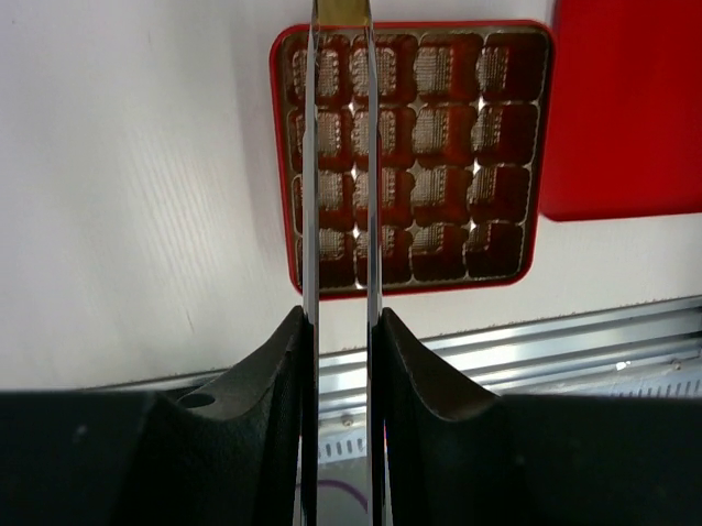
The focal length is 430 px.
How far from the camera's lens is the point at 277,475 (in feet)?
0.207

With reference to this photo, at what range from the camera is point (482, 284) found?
33.1 centimetres

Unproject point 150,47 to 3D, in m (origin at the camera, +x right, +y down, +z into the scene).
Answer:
(-0.140, -0.150, 0.299)

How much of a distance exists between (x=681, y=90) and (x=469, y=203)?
0.209 metres

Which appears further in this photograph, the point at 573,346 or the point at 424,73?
the point at 573,346

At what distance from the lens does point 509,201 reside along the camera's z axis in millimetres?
321

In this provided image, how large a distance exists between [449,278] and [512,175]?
8.8cm

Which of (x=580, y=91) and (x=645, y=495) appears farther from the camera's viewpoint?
(x=580, y=91)

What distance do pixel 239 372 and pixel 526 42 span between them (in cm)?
28.3

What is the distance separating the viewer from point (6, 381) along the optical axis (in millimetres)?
379

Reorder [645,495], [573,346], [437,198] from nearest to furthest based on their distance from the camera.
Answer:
[645,495]
[437,198]
[573,346]

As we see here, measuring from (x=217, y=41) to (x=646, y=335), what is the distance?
0.478 metres

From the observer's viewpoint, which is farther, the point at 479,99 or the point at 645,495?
the point at 479,99

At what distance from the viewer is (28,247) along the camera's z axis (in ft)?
1.113

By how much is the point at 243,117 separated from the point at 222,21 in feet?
0.210

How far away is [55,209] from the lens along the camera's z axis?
33.1 cm

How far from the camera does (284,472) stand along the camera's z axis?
0.208 ft

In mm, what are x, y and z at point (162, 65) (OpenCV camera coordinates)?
(-133, -139, 303)

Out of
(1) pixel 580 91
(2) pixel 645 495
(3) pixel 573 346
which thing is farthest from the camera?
(3) pixel 573 346

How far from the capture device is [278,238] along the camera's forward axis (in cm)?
35.9

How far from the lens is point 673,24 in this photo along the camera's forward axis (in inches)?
12.98

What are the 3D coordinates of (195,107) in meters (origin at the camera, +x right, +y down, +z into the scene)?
(-0.114, -0.114, 0.316)

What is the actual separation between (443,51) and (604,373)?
36.8 centimetres
